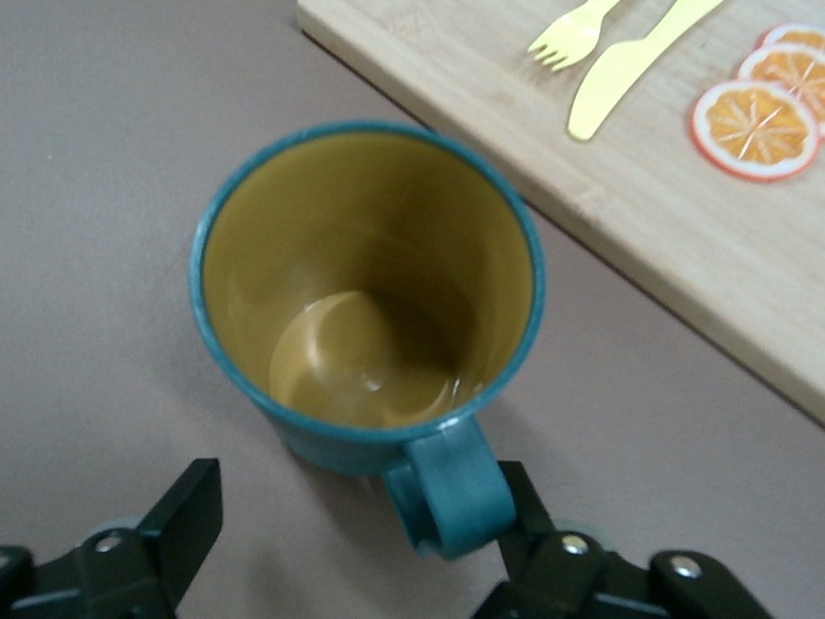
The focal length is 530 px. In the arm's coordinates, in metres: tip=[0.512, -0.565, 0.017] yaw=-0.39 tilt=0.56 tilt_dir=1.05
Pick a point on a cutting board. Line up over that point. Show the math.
Cutting board: pixel (725, 248)
Going straight down, the gripper lands at: (357, 496)
Offset right in the image ≈ 0.159 m
Offset up in the image ≈ 0.100 m
Image right, in the arm's axes = (cos(yaw), sin(yaw)) = (cos(-0.39), sin(-0.39)) = (0.925, -0.380)
Image up, in the arm's axes = (-sin(yaw), cos(yaw)) = (0.380, 0.925)
Move = offset right · image right + offset up · image up = 0.159 · (0.925, -0.380) + 0.100 · (0.380, 0.925) = (0.185, 0.032) m
New position = tip + move = (0.512, -0.565) + (0.185, 0.032) = (0.697, -0.533) m
Length of the move = √(0.185² + 0.032²) = 0.188 m
Lined up already (within 0.02 m)? 0.188 ≥ 0.02, so no
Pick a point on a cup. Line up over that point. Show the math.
Cup: pixel (366, 273)
Going straight down, the gripper lands at: (357, 496)
Offset right in the image ≈ 0.003 m
Offset up in the image ≈ 0.081 m
Image right, in the arm's axes = (cos(yaw), sin(yaw)) = (cos(-0.39), sin(-0.39)) = (0.925, -0.380)
Image up, in the arm's axes = (-sin(yaw), cos(yaw)) = (0.380, 0.925)
Move = offset right · image right + offset up · image up = 0.003 · (0.925, -0.380) + 0.081 · (0.380, 0.925) = (0.034, 0.074) m
New position = tip + move = (0.512, -0.565) + (0.034, 0.074) = (0.546, -0.491) m
Length of the move = √(0.034² + 0.074²) = 0.081 m
Lined up already (within 0.02 m)? 0.081 ≥ 0.02, so no
